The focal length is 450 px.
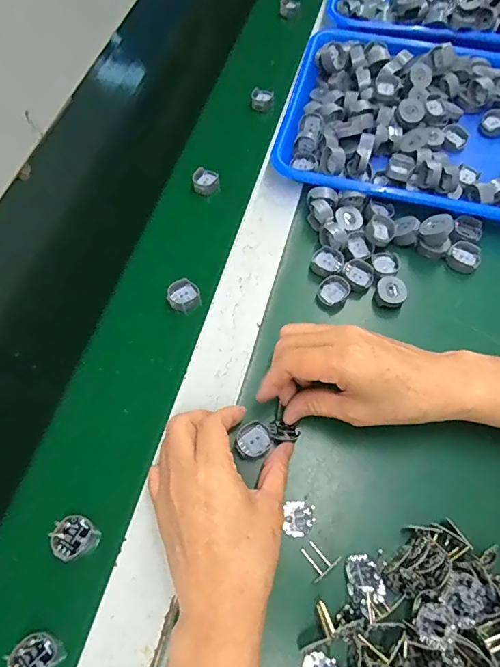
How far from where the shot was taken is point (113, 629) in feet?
0.974

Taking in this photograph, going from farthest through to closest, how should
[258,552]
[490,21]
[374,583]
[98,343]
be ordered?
[490,21], [98,343], [374,583], [258,552]

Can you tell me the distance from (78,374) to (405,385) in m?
0.266

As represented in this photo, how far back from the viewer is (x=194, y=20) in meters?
1.281

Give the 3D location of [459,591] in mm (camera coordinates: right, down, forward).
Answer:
(133, 163, 286)

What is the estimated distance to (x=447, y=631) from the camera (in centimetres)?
27.5

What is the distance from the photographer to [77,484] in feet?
1.154

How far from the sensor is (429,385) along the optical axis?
299 mm

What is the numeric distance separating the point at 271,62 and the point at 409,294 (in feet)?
1.225

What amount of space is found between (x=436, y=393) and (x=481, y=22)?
494 mm

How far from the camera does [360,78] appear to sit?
49.2cm

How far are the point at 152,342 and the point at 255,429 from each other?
0.416 feet

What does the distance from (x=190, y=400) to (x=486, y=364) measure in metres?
0.222

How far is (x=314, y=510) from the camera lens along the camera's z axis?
0.328 m

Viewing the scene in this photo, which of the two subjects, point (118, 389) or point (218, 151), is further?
point (218, 151)

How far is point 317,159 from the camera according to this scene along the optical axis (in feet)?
1.528

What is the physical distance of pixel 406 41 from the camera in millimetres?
529

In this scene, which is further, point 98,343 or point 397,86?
point 397,86

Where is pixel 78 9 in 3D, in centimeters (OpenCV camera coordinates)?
(-30.7, -58.1, 80.9)

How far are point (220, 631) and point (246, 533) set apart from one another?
1.99 inches

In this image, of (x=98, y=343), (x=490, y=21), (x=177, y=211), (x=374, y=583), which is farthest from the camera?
(x=490, y=21)

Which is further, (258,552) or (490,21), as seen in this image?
(490,21)

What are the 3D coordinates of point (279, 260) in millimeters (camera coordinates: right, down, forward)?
(27, -69, 427)
